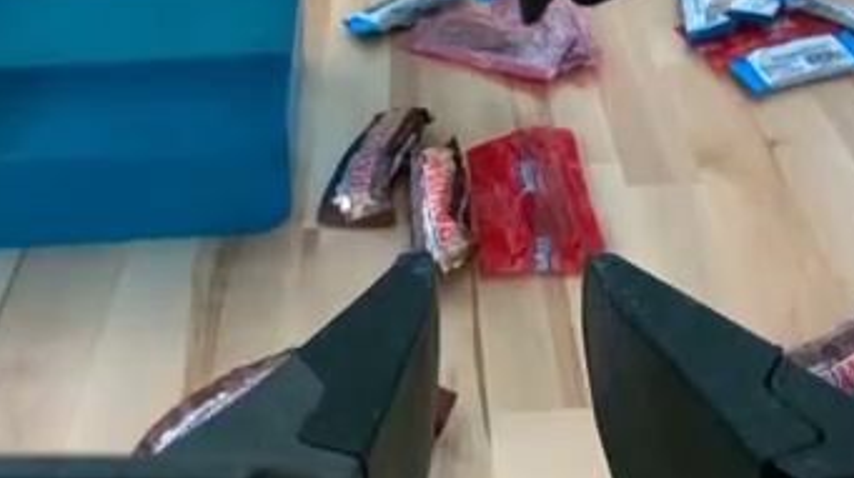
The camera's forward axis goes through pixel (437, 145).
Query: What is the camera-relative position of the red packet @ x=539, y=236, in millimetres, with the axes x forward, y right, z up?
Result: 408, 51, -46
